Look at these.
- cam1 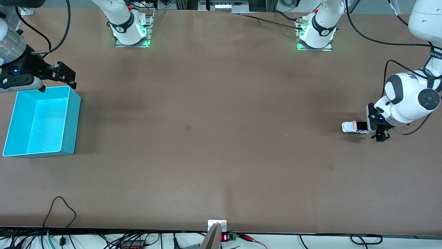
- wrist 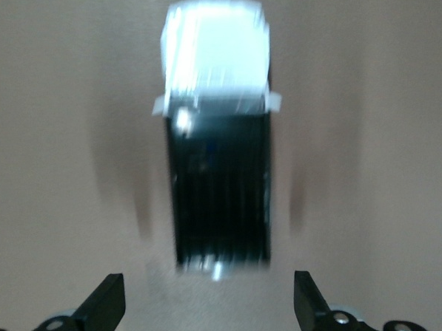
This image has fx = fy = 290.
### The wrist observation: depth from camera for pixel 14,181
~170 millimeters.

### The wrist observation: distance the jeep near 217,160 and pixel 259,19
~79 millimeters.

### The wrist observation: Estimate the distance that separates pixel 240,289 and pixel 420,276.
~117 millimeters.

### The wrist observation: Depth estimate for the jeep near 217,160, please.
~150 millimeters.

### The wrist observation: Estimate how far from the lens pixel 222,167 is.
~151 millimeters.

